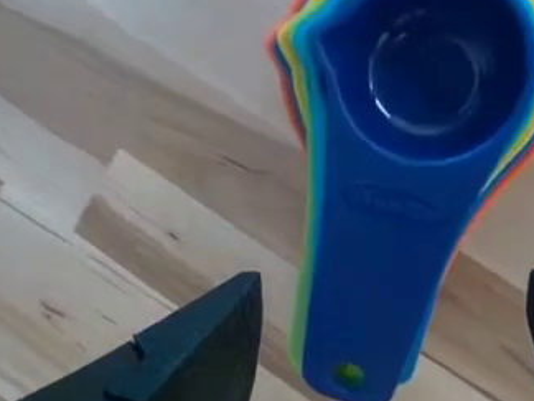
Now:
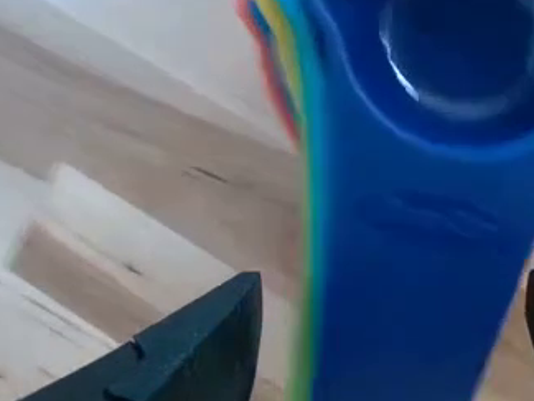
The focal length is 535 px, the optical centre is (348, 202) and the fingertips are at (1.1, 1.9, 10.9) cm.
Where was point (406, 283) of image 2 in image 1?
[372, 248]
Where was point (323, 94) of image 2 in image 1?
[323, 117]
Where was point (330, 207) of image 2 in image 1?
[323, 194]
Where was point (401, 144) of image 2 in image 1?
[375, 154]
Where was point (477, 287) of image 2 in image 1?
[419, 252]
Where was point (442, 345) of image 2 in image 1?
[396, 292]
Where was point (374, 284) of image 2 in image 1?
[351, 248]
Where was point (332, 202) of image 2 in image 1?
[324, 191]
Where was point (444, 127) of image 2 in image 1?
[408, 143]
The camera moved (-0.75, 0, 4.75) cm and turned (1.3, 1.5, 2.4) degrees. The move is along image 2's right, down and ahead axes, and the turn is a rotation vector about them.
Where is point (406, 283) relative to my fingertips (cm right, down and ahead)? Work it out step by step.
Match in image 1: (372, 248)
Lens distortion: small
Corrected for the turn = (372, 248) rotated by (-1.3, -1.5, -2.4) degrees = (360, 259)
Shift in x = 360 − 406 = -46 px
Pixels from centre = 360 − 348 = 12 px
Depth = (focal length × move right − pixels from centre × move ahead) / shift = (535 × (-0.75) − 12 × 4.75) / (-46) = (-401.25 − 57) / (-46) = -458.25 / (-46) = 10.0 cm
Right of the camera = (x − centre x) × depth / focal length = (406 − 348) × 10.0 / 535 = 1.1 cm
Down from the camera = (y − centre y) × depth / focal length = (283 − 202) × 10.0 / 535 = 1.5 cm
Offset = (right, down, depth) − fingertips = (1.1, 1.5, 10.0) − (1.1, 1.9, 10.9) = (0.0, -0.4, -0.9) cm
Between the fingers? yes
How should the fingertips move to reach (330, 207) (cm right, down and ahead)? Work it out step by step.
Match in image 1: (323, 194)
Lens distortion: small
Corrected for the turn = (323, 194) rotated by (-1.3, -1.5, -2.4) degrees = (309, 207)
Shift in x = 309 − 330 = -21 px
Pixels from centre = 309 − 348 = -39 px
Depth = (focal length × move right − pixels from centre × move ahead) / shift = (535 × (-0.75) − (-39) × 4.75) / (-21) = (-401.25 − (-185.25)) / (-21) = -216 / (-21) = 10.3 cm
Right of the camera = (x − centre x) × depth / focal length = (330 − 348) × 10.3 / 535 = -0.3 cm
Down from the camera = (y − centre y) × depth / focal length = (207 − 202) × 10.3 / 535 = 0.1 cm
Offset = (right, down, depth) − fingertips = (-0.3, 0.1, 10.3) − (1.1, 1.9, 10.9) = (-1.4, -1.8, -0.6) cm
Between the fingers? no
